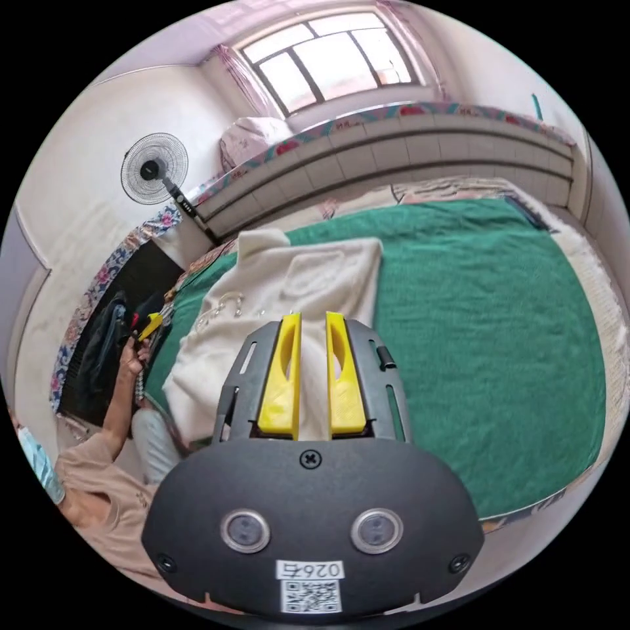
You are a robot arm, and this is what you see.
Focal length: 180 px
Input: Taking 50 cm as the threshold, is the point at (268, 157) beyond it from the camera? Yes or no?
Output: yes
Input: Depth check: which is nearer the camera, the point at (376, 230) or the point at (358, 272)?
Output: the point at (358, 272)
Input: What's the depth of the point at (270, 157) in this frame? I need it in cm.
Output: 99.3 cm
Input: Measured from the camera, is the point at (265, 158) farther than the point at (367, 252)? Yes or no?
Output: yes
